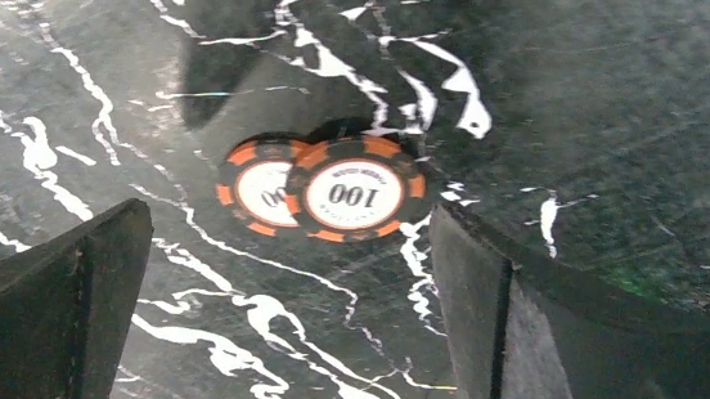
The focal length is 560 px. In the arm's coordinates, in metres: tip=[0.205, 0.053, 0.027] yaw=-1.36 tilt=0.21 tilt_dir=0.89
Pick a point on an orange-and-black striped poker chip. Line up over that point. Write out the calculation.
Orange-and-black striped poker chip: pixel (354, 185)
Going straight down, the gripper lands at: (294, 175)
Error right in the image ≈ 0.018 m
Error up in the image ≈ -0.004 m
Image right, in the arm's axes = (cos(yaw), sin(yaw)) = (cos(-1.36), sin(-1.36)) = (0.209, -0.978)
Image up, in the arm's axes = (-sin(yaw), cos(yaw)) = (0.978, 0.209)
Move = error right * image right + error up * image up = 0.018 * (0.209, -0.978) + (-0.004) * (0.978, 0.209) = (0.000, -0.018) m
Target = tip + move = (0.205, 0.053) + (0.000, -0.018) = (0.205, 0.035) m
Length of the move = sqrt(0.000^2 + (-0.018)^2) = 0.018 m
Already lined up (within 0.02 m)? 0.018 < 0.02, so yes
